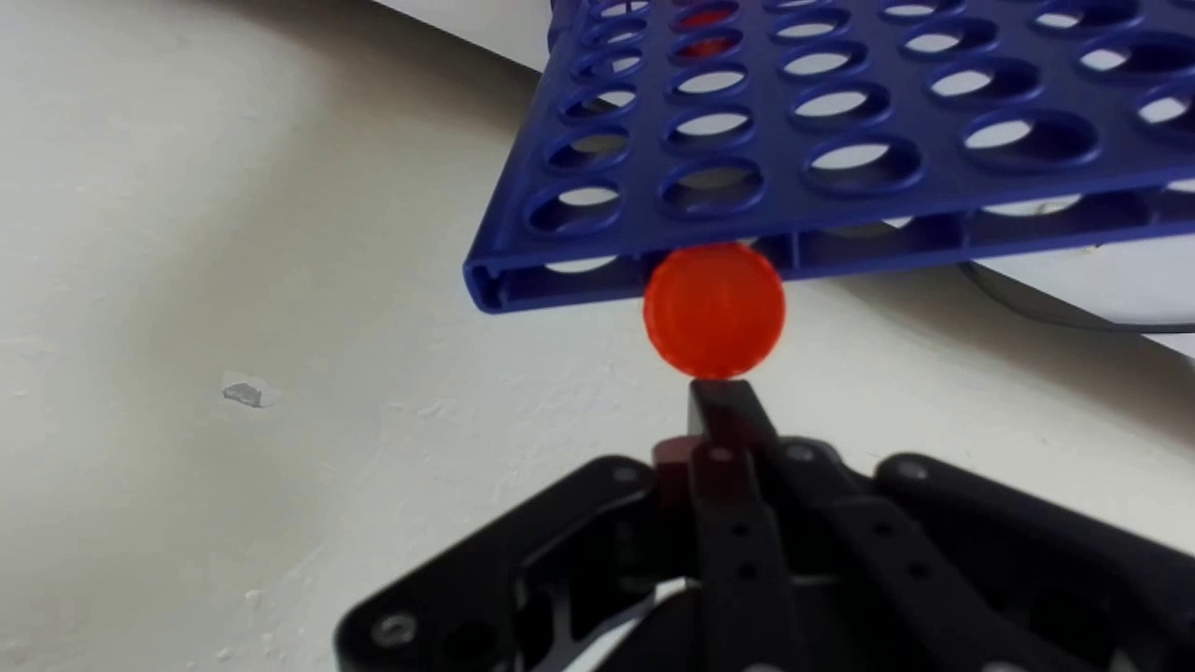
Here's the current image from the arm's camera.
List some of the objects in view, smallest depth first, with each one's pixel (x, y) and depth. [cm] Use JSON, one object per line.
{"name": "orange cap", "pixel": [716, 311], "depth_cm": 15.0}
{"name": "blue plastic rack", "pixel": [833, 137], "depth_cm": 17.0}

